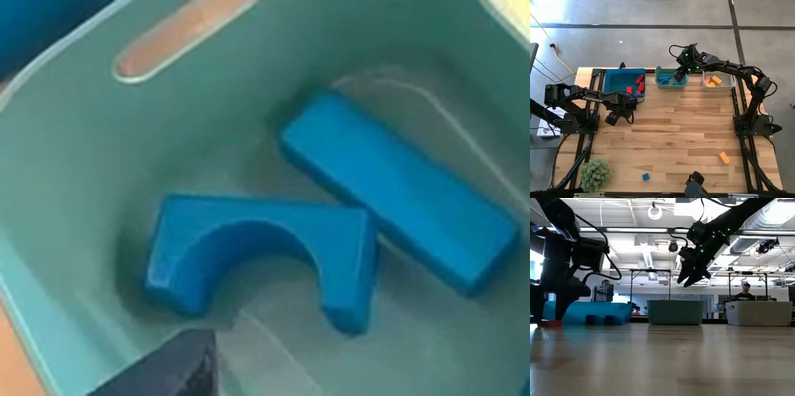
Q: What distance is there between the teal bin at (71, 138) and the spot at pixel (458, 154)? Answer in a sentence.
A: The teal bin at (71, 138) and the spot at pixel (458, 154) sit about 118 millimetres from each other.
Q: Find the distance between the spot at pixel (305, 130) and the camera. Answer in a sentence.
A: The range from the camera to the spot at pixel (305, 130) is 263 millimetres.
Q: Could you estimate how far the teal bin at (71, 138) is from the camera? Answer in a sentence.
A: From where the picture was taken, the teal bin at (71, 138) is about 235 millimetres away.
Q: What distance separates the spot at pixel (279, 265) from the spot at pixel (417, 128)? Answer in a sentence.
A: The distance from the spot at pixel (279, 265) to the spot at pixel (417, 128) is 63 millimetres.
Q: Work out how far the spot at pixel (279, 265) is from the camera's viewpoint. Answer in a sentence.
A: Along the camera's viewing axis, the spot at pixel (279, 265) is 265 millimetres out.
